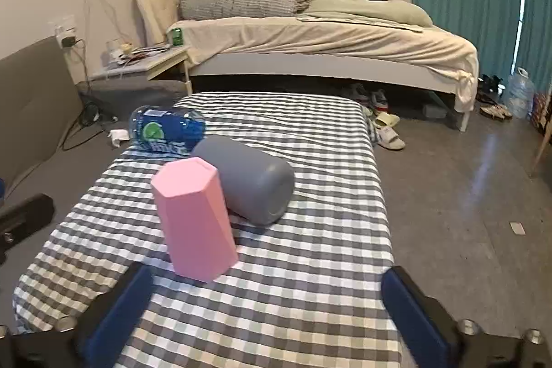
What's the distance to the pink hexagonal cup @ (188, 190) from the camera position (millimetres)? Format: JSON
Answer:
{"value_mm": 196}
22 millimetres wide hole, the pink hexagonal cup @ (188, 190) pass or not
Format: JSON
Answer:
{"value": false}
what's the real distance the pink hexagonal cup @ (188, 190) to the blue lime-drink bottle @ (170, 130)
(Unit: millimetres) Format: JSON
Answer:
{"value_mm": 214}
